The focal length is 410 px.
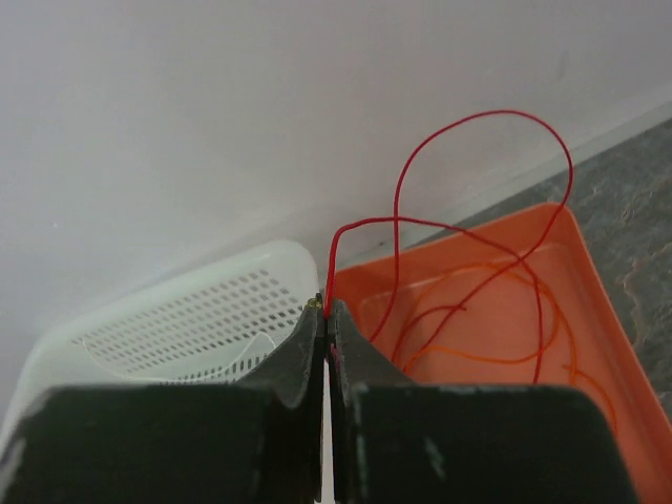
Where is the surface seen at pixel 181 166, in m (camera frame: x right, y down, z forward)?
(-0.107, -0.061, 0.286)

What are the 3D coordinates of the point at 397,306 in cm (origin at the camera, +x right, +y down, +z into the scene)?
(5.4, 4.6, 35.3)

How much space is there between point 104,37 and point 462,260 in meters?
0.27

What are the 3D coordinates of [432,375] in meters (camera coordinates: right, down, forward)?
(0.076, 0.095, 0.316)

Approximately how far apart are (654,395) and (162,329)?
1.239ft

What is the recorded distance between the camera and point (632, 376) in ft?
0.75

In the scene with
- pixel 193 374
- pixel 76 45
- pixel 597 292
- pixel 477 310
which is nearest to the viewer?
pixel 76 45

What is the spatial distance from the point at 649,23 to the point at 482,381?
0.871 feet

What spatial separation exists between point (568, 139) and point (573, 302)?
0.14m

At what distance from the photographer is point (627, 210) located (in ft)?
0.98

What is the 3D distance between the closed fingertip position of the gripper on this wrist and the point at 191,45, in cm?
17.1

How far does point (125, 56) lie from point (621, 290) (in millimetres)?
343

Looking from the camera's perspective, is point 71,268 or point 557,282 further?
point 71,268

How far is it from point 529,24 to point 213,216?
0.26 m

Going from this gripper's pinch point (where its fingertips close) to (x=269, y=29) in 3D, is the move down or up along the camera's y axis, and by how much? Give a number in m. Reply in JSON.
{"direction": "up", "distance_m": 0.143}

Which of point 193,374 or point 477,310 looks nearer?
point 477,310

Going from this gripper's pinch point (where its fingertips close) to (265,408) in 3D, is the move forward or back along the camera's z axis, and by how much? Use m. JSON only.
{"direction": "back", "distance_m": 0.114}

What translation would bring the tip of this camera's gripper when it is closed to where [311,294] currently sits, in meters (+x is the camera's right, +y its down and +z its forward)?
(-0.013, 0.007, 0.125)

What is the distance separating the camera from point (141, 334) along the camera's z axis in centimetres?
40.5

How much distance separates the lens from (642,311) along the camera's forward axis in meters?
0.27

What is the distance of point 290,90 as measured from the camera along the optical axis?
25.6 centimetres

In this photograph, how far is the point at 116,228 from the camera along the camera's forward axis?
1.054ft

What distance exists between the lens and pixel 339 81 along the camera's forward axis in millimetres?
258

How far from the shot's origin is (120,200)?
30.0 cm

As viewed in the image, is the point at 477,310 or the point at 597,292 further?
the point at 477,310

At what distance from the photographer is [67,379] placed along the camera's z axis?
0.42 meters

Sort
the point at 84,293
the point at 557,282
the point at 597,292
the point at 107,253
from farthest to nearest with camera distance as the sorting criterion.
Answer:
the point at 84,293, the point at 107,253, the point at 557,282, the point at 597,292
